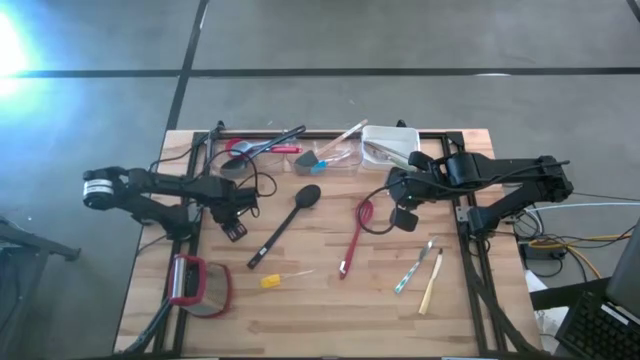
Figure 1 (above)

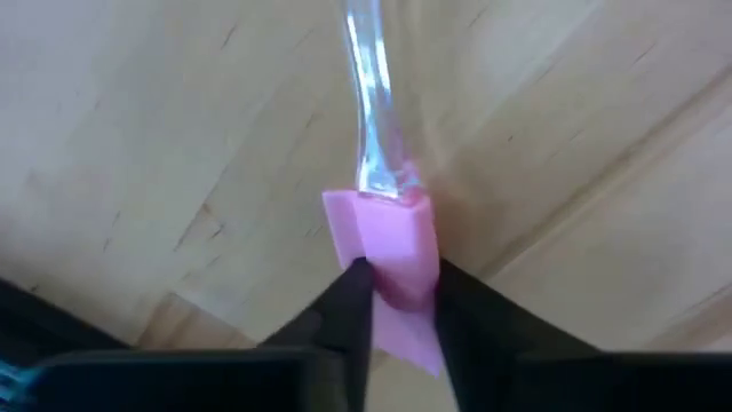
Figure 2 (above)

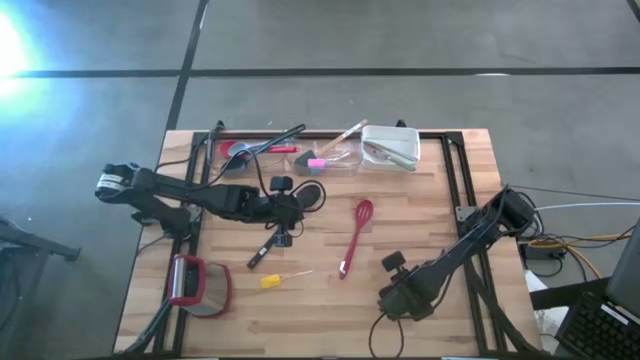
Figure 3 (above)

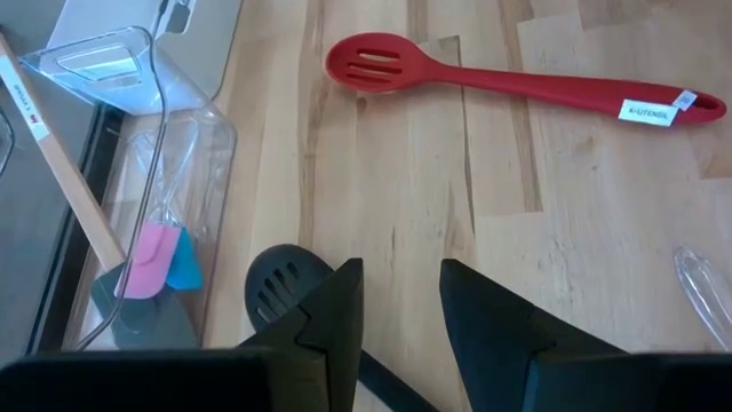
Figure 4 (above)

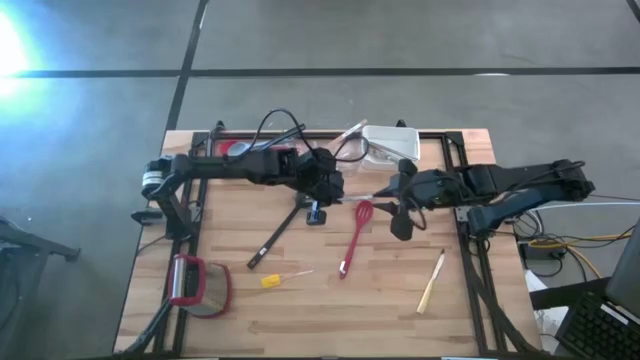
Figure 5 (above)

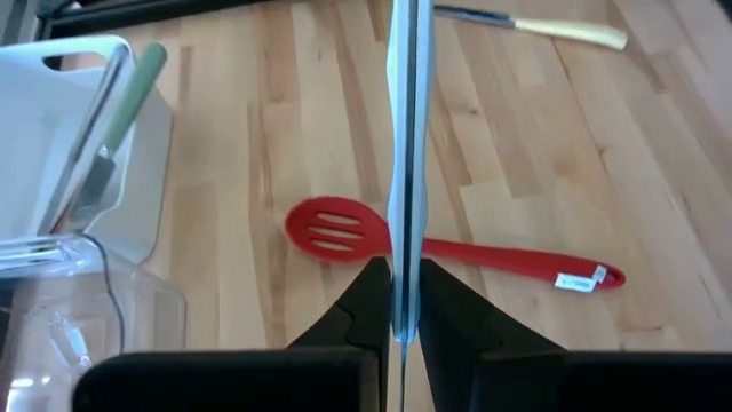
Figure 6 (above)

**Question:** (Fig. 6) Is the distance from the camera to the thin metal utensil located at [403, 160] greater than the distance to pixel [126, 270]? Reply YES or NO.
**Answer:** NO

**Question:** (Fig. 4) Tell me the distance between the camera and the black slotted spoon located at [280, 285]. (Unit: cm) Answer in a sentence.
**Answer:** I'd estimate 25.3 cm.

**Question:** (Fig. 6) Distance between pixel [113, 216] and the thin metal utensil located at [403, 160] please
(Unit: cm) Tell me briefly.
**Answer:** Roughly 27.8 cm.

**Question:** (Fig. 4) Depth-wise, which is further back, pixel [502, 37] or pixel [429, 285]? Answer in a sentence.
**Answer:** I'd go with pixel [502, 37].

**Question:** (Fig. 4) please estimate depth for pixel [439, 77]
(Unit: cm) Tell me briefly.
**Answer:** Close to 27.7 cm.

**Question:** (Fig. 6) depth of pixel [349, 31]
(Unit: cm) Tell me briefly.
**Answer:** Looks like 40.9 cm.

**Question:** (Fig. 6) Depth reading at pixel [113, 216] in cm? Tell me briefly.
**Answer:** 27.7 cm from the camera.

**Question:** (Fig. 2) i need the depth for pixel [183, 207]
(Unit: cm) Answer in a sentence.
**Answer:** Its depth is about 9.8 cm.

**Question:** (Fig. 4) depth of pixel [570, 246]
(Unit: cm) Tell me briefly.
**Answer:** Looks like 22.5 cm.

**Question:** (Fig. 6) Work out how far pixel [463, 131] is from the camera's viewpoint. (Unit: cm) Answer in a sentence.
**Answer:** It's 35.1 cm away.

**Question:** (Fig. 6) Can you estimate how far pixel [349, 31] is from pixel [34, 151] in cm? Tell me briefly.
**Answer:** Somewhere around 33.8 cm.

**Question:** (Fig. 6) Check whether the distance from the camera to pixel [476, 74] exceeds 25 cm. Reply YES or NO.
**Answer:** YES

